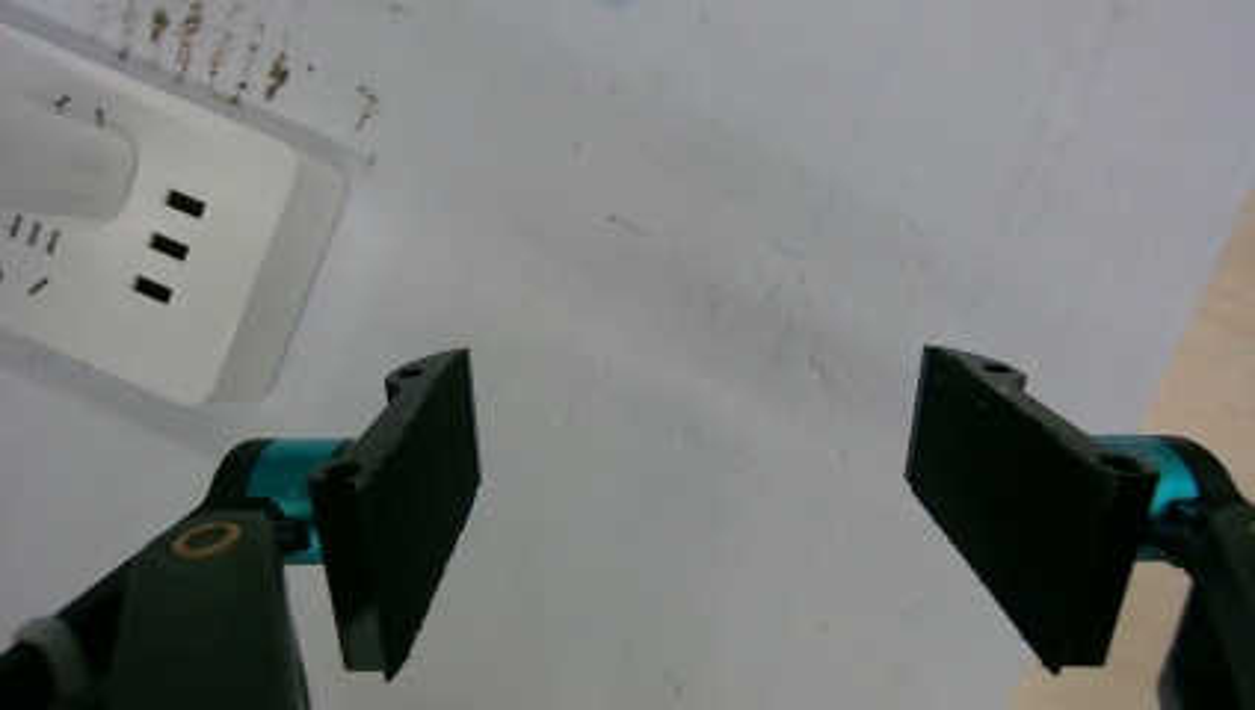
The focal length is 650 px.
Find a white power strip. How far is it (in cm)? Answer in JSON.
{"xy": [167, 211], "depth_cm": 19.2}
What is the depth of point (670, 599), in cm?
21.7
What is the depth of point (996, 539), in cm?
8.4
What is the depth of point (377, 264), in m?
0.218
